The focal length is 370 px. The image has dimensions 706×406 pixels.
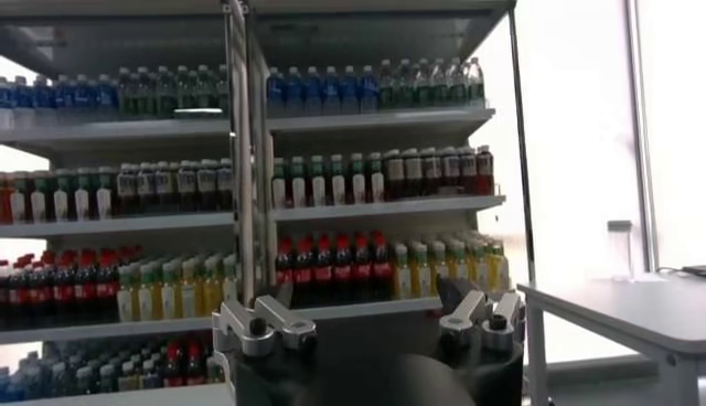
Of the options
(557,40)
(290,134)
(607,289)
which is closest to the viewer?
(607,289)

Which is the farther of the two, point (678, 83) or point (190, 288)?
point (678, 83)

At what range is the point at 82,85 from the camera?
1.32 m

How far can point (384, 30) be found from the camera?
1.48 meters

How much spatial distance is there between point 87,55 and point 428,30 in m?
1.41

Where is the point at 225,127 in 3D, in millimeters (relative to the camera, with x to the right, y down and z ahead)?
(-478, -290, 1324)

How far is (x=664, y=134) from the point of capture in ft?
6.70

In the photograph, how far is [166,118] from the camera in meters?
1.36

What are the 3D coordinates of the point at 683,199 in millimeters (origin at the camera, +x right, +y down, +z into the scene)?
(1838, -47, 2045)

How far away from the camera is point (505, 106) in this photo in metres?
1.83

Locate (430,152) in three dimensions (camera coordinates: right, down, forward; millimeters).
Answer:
(279, -208, 1392)

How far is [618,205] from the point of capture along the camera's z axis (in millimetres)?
2004

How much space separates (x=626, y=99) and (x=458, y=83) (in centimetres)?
125.9

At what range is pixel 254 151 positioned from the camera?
127.7 centimetres

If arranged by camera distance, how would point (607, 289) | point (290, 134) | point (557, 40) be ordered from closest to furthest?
point (607, 289) → point (290, 134) → point (557, 40)

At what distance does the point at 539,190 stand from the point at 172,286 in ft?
5.92

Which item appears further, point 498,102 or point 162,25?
point 498,102

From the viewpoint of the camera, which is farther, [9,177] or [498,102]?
[498,102]

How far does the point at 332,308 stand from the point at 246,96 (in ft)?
2.56

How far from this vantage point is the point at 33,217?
4.182ft

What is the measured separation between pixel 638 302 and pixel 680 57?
1944 millimetres

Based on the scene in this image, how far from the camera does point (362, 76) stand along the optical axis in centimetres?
141.6

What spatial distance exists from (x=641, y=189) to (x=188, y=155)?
7.695 ft
